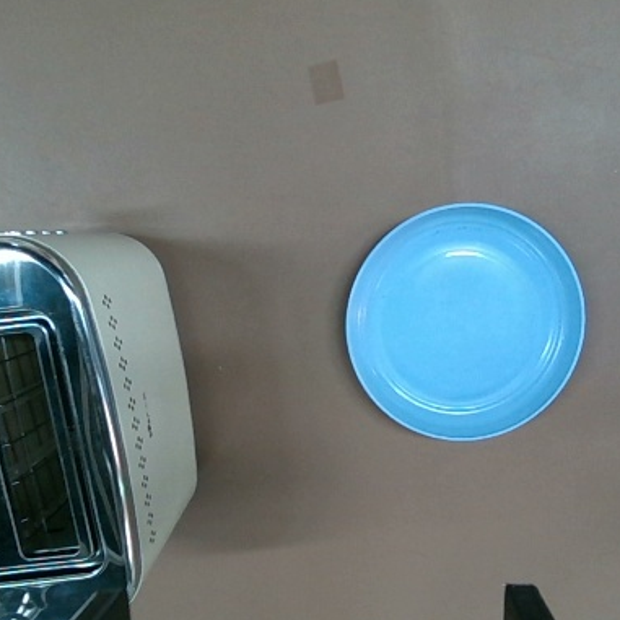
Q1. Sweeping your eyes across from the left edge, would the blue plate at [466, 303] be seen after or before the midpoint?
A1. after

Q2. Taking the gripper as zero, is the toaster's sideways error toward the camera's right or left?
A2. left

